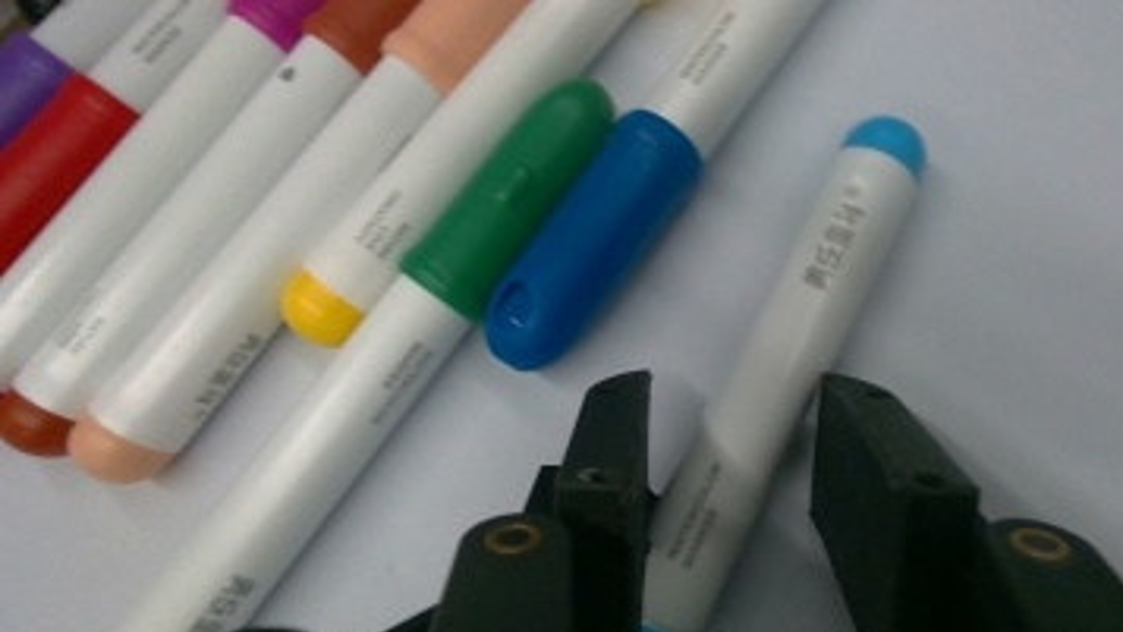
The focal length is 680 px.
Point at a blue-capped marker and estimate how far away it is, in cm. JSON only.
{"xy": [709, 507], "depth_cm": 10.5}
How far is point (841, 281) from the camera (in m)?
0.111
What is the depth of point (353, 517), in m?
0.117
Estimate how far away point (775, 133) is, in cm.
12.5
